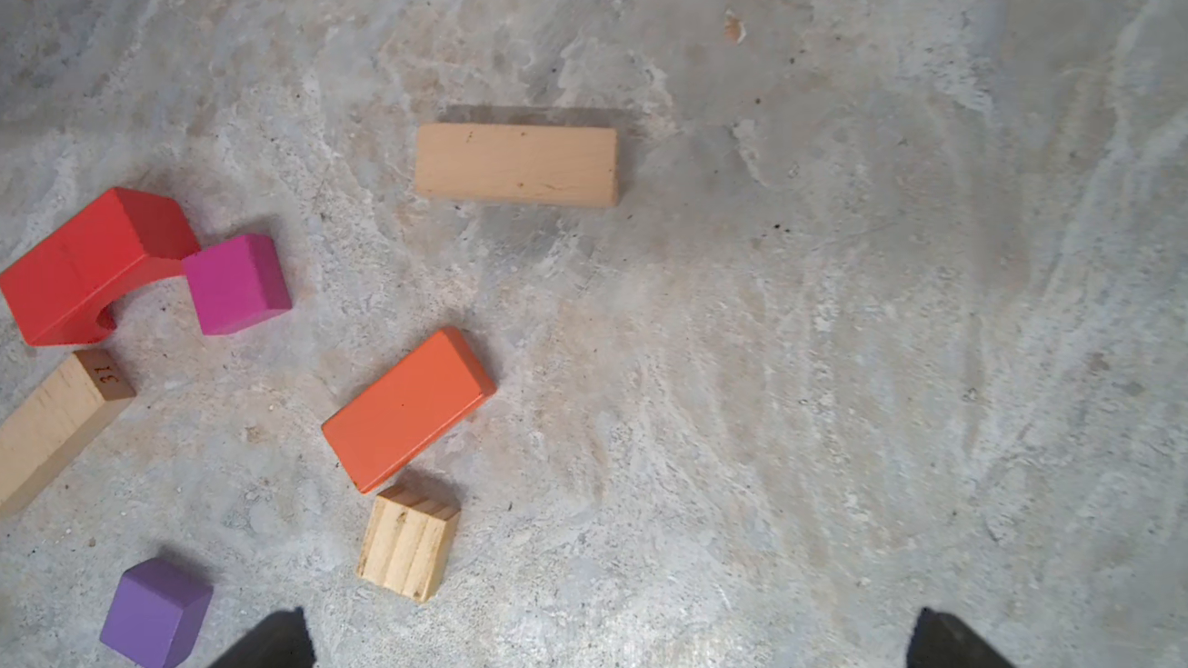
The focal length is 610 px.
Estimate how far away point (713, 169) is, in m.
0.227
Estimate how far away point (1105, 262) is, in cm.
20.8
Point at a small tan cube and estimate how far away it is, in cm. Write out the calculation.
Position in the image: (407, 541)
Edges: (366, 530), (446, 556)
Span in the image = sqrt((446 - 366)**2 + (556 - 530)**2) = 84 px
Real span ~ 3.1 cm
Depth = focal length * real span / span in the image = 610 * 3.1 / 84 = 22.5 cm
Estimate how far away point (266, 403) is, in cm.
25.0
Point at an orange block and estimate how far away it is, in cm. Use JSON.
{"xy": [407, 409], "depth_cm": 22.6}
